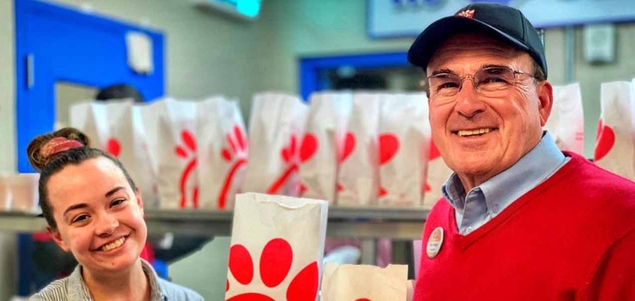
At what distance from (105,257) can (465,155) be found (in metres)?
0.71

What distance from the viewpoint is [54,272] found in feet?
8.66

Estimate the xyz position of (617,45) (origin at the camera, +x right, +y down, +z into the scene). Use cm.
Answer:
(188, -66, 399)

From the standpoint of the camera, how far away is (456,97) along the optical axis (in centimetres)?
110

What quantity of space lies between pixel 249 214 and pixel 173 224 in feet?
2.80

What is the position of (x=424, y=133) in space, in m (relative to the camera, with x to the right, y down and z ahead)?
(0.30, -0.05, 1.75)

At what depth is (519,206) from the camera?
3.43 ft

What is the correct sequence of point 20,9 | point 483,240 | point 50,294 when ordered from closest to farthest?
point 483,240
point 50,294
point 20,9

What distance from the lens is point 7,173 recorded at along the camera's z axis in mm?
2627

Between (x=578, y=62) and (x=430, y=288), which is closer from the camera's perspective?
(x=430, y=288)

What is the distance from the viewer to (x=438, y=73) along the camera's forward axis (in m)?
1.12

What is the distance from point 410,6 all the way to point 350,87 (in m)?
0.89

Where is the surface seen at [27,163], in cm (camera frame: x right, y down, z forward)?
(-130, 6, 286)

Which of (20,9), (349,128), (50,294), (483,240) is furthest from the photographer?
(20,9)

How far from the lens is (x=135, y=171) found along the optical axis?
82.0 inches

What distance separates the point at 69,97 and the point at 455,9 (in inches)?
93.8

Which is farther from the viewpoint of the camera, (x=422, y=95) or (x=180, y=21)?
(x=180, y=21)

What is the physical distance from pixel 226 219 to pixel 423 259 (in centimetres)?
82

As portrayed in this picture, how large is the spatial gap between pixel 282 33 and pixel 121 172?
3.90 m

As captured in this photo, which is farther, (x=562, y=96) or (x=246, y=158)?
(x=246, y=158)

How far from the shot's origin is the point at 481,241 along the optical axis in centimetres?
105

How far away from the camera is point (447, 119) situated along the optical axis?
112 centimetres

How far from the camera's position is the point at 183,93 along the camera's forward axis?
13.9ft
